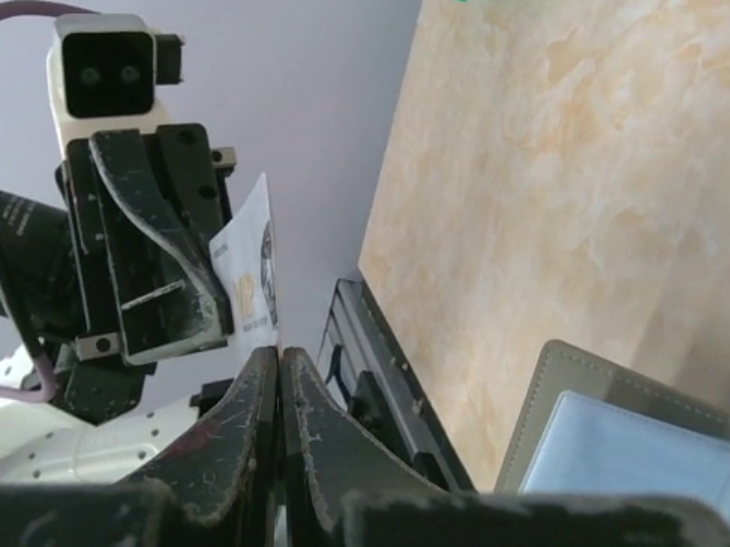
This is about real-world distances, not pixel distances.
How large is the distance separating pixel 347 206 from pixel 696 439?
23.86 inches

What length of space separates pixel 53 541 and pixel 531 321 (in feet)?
1.133

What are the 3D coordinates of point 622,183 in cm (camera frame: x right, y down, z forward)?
(11.4, -4.0, 30.1)

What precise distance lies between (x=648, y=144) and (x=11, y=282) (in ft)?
0.991

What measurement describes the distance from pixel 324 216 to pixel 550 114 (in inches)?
17.30

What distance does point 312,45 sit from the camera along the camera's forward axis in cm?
71.6

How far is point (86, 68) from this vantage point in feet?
0.904

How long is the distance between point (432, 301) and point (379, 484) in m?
0.431

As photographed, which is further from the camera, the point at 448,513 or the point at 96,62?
the point at 96,62

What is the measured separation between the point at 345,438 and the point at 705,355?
19.4cm

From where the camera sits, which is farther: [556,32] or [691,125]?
[556,32]

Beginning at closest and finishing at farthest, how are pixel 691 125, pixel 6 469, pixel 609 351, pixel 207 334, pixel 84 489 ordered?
pixel 84 489
pixel 207 334
pixel 691 125
pixel 609 351
pixel 6 469

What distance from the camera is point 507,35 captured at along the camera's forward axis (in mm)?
448

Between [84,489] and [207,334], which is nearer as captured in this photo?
[84,489]

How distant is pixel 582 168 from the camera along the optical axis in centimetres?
33.5

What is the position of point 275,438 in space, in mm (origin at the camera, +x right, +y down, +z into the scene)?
(-13, 24, 95)

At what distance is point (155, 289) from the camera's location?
25.6 cm

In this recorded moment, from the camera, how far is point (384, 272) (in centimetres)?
64.1

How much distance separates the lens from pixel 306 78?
2.382 ft

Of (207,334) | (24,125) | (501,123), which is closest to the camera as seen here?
(207,334)

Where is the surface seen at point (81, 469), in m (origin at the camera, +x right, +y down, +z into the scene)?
(-0.217, 0.151, 0.477)

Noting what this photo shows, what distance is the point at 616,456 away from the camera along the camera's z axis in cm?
21.0

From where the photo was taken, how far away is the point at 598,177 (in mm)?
321
